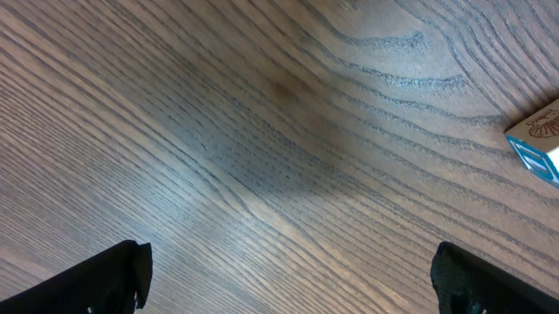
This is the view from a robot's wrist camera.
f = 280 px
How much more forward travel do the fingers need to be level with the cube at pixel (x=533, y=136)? 5.0 cm
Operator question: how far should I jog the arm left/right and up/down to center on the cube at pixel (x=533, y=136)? right: 11.8 cm; up: 2.4 cm
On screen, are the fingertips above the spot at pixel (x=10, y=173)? no
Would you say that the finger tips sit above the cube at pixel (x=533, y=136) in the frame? no
